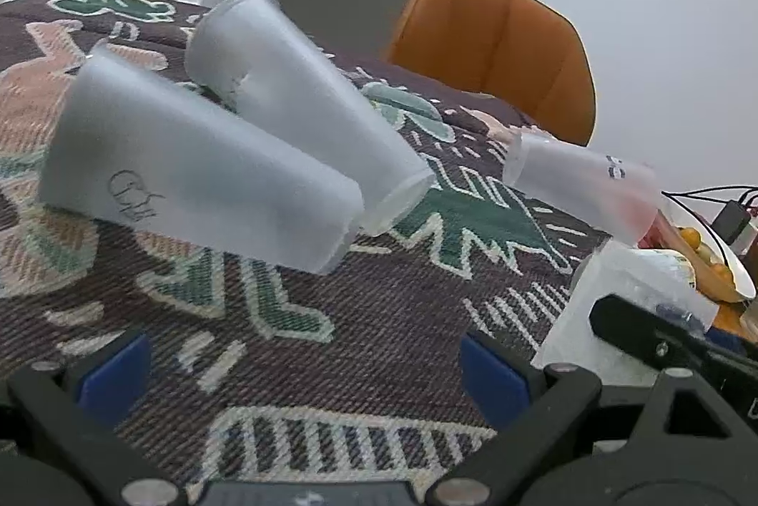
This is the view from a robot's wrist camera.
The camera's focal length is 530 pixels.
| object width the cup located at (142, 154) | 6 cm |
